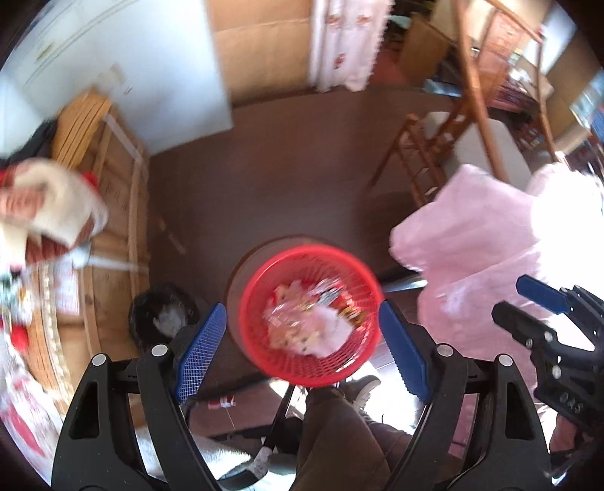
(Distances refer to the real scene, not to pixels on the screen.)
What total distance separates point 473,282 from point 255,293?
292 mm

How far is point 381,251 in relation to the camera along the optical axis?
3.063ft

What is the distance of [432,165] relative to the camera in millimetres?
569

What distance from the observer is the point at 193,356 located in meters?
0.073

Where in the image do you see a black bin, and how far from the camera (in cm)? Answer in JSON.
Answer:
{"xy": [162, 317], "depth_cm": 68.6}

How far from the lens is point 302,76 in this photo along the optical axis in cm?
123.3

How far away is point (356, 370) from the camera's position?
0.287m

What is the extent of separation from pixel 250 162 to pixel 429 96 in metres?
1.479

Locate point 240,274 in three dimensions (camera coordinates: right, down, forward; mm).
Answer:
(-134, 71, 489)

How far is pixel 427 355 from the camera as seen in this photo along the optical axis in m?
0.068

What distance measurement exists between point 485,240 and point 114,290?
907 mm

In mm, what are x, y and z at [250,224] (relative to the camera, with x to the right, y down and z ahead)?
(-215, -70, 937)

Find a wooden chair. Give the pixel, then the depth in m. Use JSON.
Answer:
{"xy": [426, 159], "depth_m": 0.578}

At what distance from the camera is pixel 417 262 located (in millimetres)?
366

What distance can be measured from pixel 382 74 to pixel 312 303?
2019 mm

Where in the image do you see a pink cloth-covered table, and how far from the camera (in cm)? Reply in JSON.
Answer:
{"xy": [490, 242], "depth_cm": 20.5}

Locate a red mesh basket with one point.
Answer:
[260,302]

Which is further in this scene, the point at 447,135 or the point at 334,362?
the point at 447,135

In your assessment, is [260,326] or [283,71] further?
[283,71]

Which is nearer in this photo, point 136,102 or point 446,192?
point 446,192

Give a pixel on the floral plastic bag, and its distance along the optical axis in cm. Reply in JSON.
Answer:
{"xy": [298, 325], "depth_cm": 33.9}

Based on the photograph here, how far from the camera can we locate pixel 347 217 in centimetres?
97.3
